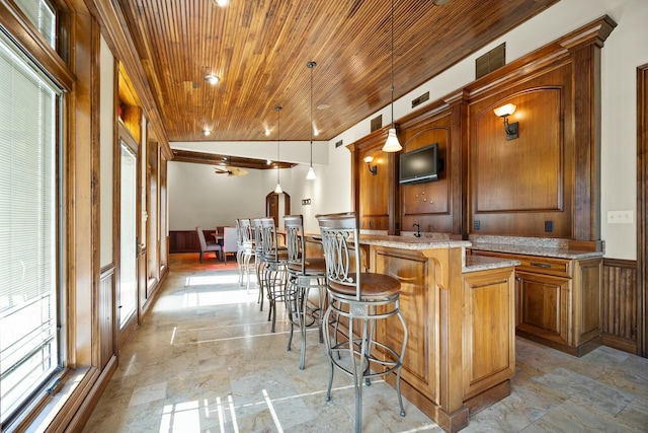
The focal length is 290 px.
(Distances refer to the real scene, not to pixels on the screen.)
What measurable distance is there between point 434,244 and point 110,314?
2.32m

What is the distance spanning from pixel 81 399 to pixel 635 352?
4015 mm

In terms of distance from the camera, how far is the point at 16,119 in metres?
1.34

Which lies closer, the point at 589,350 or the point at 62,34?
the point at 62,34

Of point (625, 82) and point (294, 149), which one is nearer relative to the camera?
point (625, 82)

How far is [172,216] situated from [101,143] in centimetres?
855

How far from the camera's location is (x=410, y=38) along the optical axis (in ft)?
10.3

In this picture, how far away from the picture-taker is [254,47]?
3.22m

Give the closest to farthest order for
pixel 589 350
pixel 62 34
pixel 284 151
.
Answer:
1. pixel 62 34
2. pixel 589 350
3. pixel 284 151

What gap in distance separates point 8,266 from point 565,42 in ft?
14.1

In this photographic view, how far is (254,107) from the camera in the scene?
5.00m

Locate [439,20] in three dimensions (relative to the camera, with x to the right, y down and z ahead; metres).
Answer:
(1.15, -1.94, 2.90)

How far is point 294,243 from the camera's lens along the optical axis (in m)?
2.69

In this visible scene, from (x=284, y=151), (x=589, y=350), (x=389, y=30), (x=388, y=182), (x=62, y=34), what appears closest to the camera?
(x=62, y=34)

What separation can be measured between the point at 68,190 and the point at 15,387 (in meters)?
1.03

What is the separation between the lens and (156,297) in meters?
4.36

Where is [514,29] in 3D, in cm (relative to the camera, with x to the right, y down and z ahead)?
(208, -203, 317)

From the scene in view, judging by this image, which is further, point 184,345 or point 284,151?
point 284,151

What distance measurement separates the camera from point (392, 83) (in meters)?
4.00

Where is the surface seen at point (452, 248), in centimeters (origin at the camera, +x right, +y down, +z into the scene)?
(71, 18, 162)

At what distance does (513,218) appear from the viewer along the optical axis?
328cm

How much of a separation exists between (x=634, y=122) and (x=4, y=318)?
433cm

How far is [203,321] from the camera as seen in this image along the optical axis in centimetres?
336
